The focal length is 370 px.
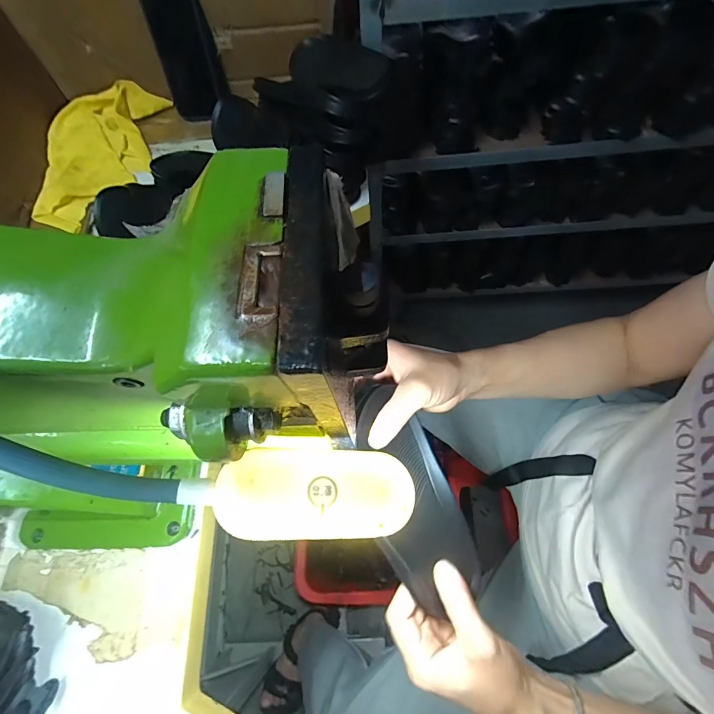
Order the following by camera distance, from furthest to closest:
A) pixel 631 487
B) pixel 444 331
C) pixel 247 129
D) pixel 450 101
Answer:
pixel 444 331, pixel 450 101, pixel 247 129, pixel 631 487

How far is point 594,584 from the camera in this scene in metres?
0.349

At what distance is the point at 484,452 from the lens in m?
0.575

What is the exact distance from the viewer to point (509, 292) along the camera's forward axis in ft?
3.931

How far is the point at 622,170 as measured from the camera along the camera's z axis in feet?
2.595

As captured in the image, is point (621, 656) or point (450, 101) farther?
point (450, 101)

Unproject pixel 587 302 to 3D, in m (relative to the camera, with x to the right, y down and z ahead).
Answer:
(0.765, -0.182, 1.228)

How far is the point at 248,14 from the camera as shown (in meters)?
0.608

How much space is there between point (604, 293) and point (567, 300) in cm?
10.9

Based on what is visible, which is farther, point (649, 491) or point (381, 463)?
point (649, 491)

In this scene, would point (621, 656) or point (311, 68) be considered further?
point (311, 68)

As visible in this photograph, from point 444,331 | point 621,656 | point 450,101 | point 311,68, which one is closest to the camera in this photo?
point 621,656

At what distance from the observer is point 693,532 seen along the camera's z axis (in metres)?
0.222

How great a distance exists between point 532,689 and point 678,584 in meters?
0.138

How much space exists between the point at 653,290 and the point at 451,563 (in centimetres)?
127.2

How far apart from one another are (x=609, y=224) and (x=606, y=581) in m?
0.857

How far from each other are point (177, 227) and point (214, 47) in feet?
2.400

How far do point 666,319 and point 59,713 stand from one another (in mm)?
676

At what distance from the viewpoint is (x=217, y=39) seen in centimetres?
63.2

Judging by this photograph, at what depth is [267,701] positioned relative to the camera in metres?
0.545

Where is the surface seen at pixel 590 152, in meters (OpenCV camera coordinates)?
(0.452, -0.395, 0.717)

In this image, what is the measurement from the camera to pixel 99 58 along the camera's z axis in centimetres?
65.3

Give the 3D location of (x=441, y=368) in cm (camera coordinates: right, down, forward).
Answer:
(7.0, 1.0, 30.6)
